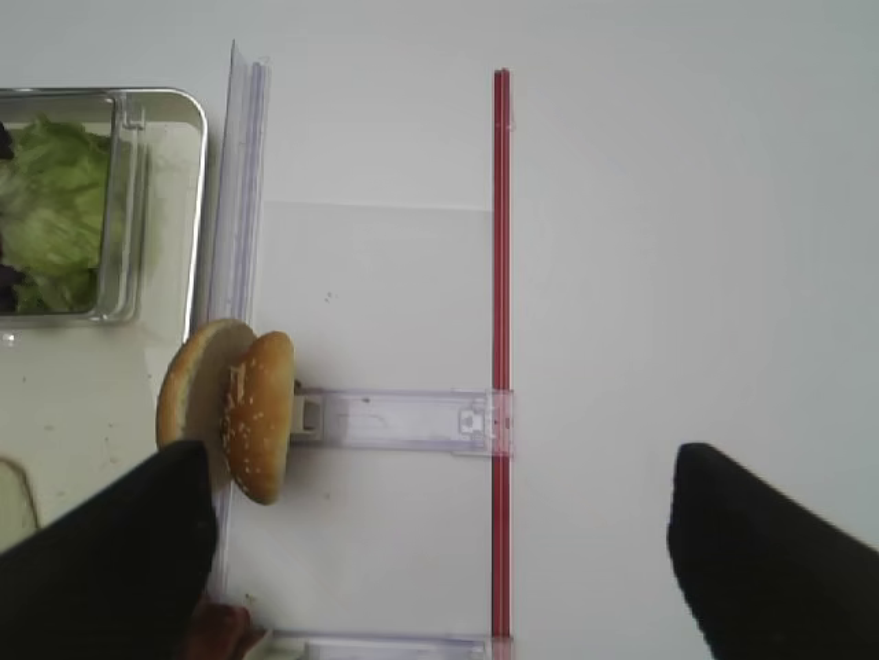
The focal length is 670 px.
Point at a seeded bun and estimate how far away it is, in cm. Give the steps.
Position in the image: (257, 420)
Endpoints: (248, 495), (268, 332)
Span in the image = sqrt((268 - 248)^2 + (495 - 332)^2) = 164 px
Physical span ≈ 8.0 cm
Depth = focal length * physical span / span in the image = 670 * 8.0 / 164 = 32.7 cm
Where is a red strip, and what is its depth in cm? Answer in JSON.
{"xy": [501, 76], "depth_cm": 44.8}
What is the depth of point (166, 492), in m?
0.100
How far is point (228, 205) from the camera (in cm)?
43.4
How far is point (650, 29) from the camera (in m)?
0.452
